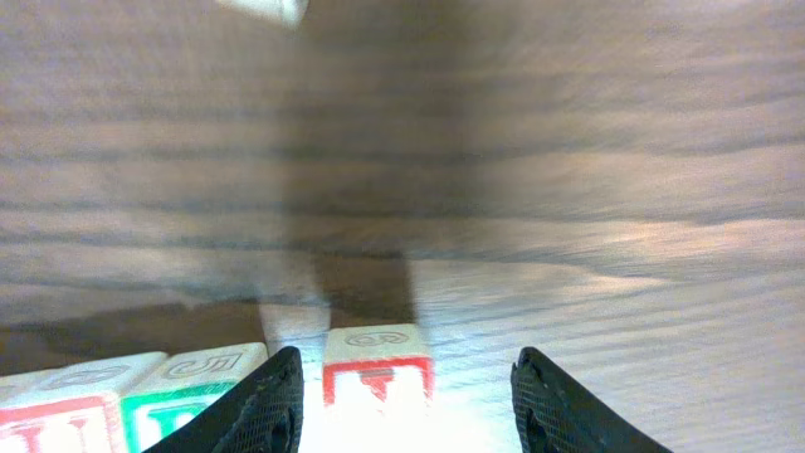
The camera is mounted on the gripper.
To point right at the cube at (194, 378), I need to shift two inches to the left and zero inches down.
